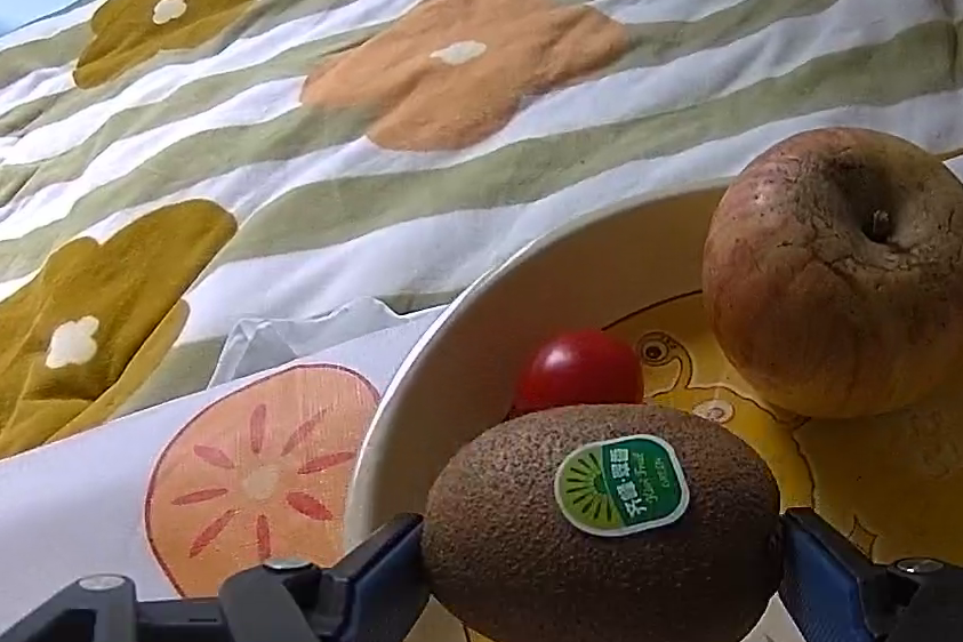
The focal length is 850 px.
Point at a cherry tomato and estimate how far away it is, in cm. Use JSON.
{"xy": [584, 366], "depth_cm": 20.7}
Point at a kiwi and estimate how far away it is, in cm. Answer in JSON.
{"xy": [628, 599], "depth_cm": 12.3}
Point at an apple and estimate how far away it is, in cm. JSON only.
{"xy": [844, 258], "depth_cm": 17.5}
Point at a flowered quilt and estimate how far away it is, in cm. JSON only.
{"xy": [375, 98], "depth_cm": 69.2}
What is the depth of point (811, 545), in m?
0.120
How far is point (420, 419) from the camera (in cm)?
20.2
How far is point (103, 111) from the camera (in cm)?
77.9
